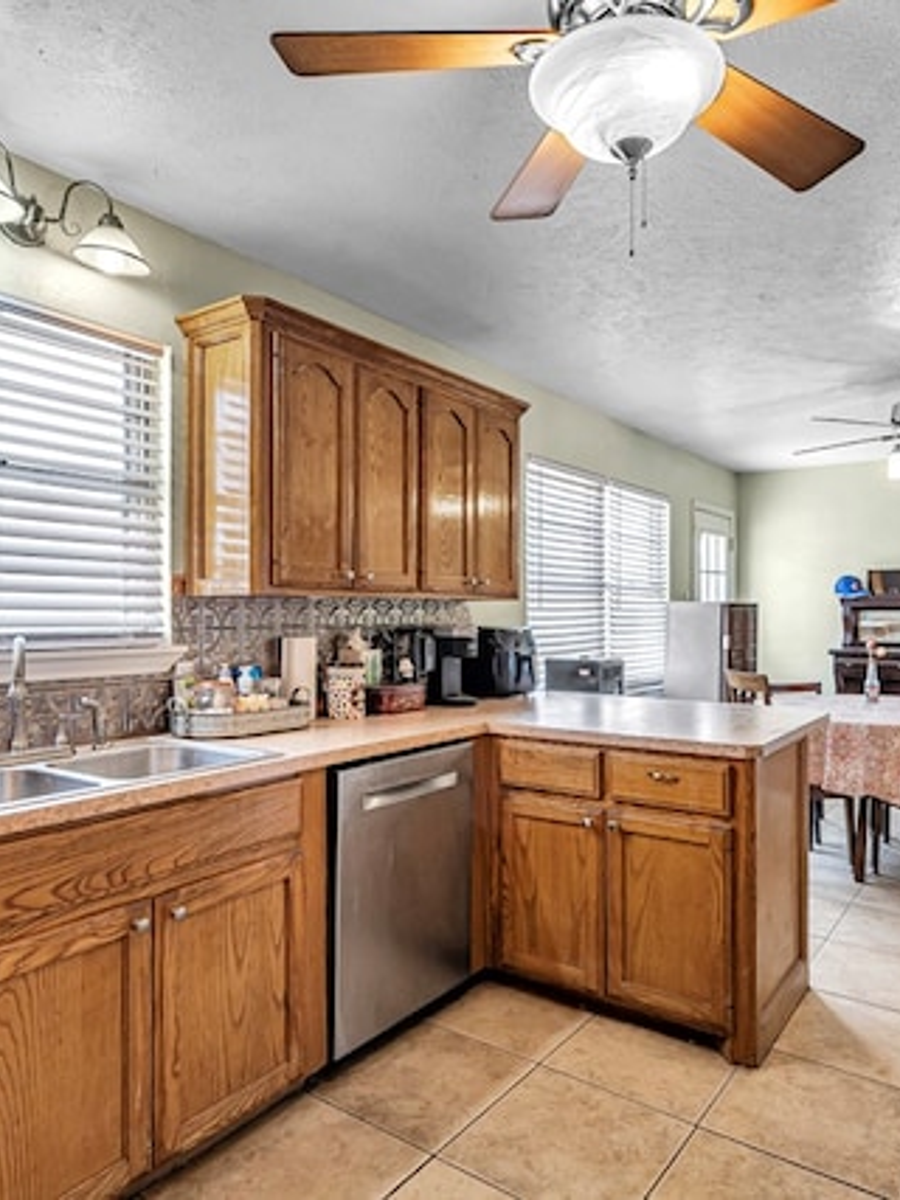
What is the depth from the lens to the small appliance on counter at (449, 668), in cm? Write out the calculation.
Edges: (451, 633), (451, 704)
Actual size across the view ≈ 29.9 cm
Size in pixels = 704 - 633 = 71 px
Focal length ≈ 830 px
Depth = focal length * actual size / size in pixels = 830 * 29.9 / 71 = 349.5 cm
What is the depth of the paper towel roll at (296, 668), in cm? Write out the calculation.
Edges: (299, 635), (299, 704)
Actual size across the view ≈ 24.2 cm
Size in pixels = 704 - 635 = 69 px
Depth = focal length * actual size / size in pixels = 830 * 24.2 / 69 = 291.1 cm
